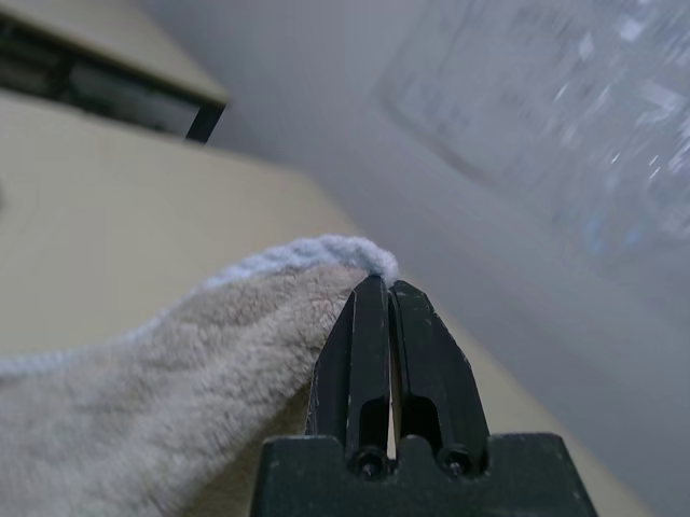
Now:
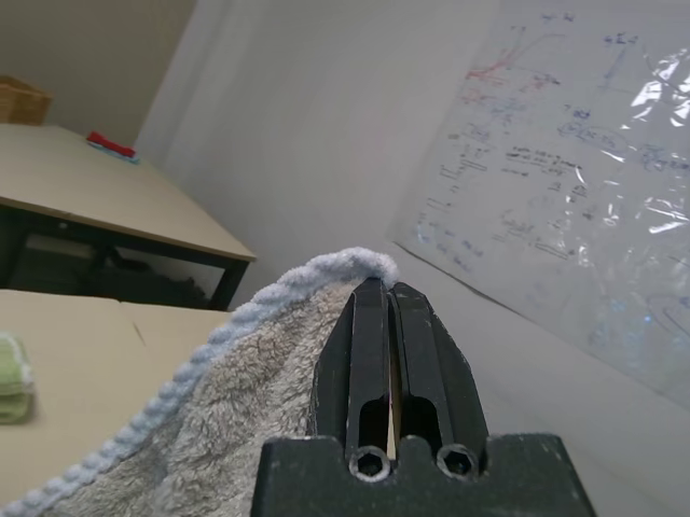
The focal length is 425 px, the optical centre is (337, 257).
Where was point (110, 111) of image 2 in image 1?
out of view
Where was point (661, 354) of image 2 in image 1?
[615, 236]
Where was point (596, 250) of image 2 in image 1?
[583, 130]
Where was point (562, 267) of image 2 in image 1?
[545, 144]
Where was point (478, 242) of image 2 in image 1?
[467, 109]
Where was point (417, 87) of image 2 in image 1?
out of view
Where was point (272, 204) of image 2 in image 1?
[253, 44]
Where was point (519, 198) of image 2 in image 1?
[518, 65]
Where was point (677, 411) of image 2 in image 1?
[613, 287]
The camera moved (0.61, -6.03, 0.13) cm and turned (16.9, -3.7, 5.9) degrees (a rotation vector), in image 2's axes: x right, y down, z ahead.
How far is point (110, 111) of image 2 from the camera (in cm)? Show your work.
In image 1: out of view, so can't triangulate
Estimated depth ≈ 223.4 cm
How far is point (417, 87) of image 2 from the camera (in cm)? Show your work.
In image 1: out of view, so can't triangulate
Estimated depth ≈ 164.0 cm
